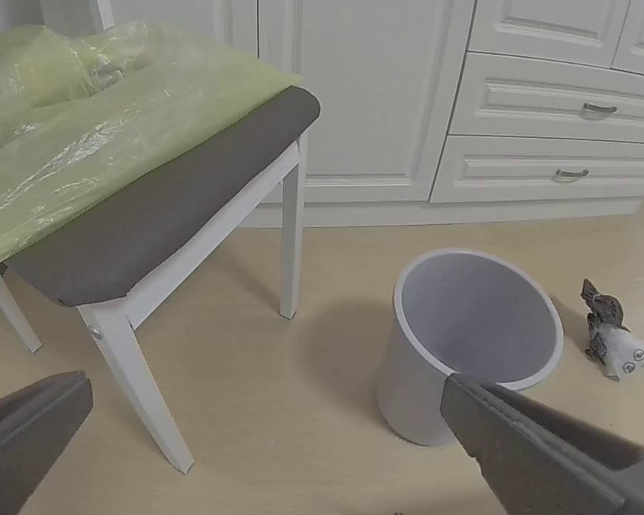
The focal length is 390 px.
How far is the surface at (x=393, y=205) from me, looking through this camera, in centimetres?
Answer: 92.5 centimetres
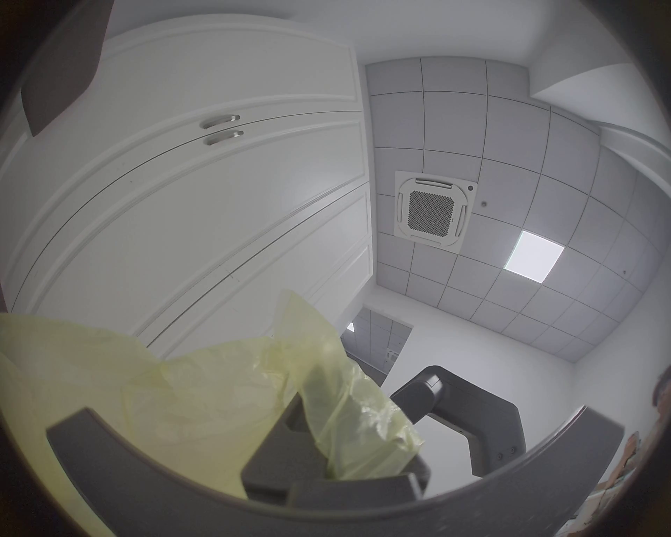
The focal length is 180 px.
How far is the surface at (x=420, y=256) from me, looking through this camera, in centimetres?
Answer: 229.0 centimetres
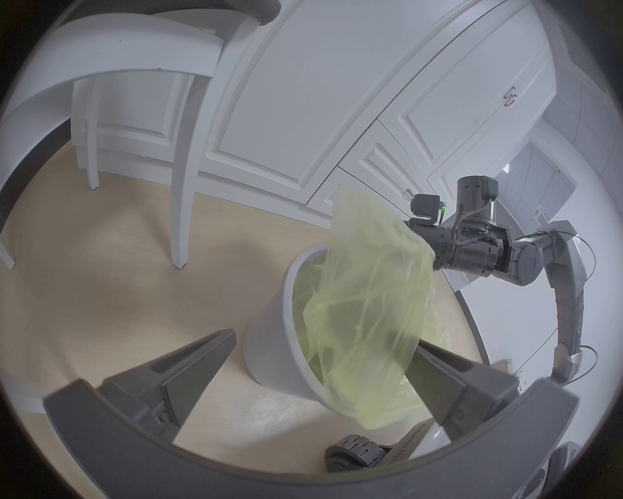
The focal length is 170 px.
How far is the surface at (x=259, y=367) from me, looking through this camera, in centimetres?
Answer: 20.8 centimetres
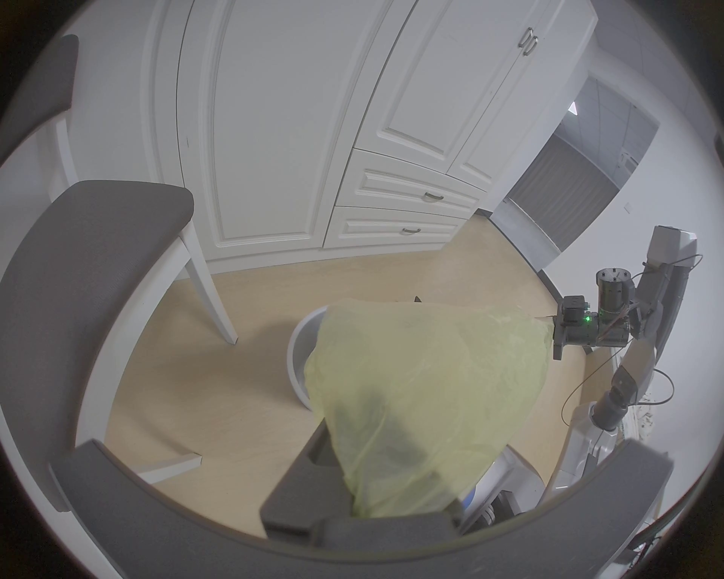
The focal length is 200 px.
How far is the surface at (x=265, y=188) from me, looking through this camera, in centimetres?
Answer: 42.6 centimetres
